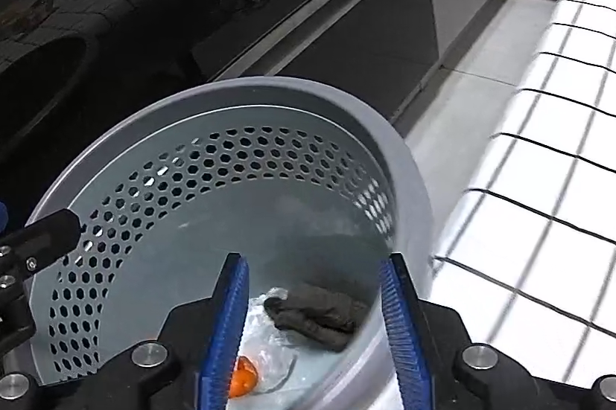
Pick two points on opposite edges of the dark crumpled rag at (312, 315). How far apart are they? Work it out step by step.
Real span ~ 5.4 cm
Edges: (303, 337), (325, 288)
Apparent span = sqrt((325 - 303)**2 + (337 - 288)**2) = 54 px
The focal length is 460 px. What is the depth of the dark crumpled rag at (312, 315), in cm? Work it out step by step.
Distance = focal length * real span / apparent span = 460 * 5.4 / 54 = 46.0 cm
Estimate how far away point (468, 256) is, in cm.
21.0
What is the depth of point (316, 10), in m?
0.563
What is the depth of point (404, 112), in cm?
86.2
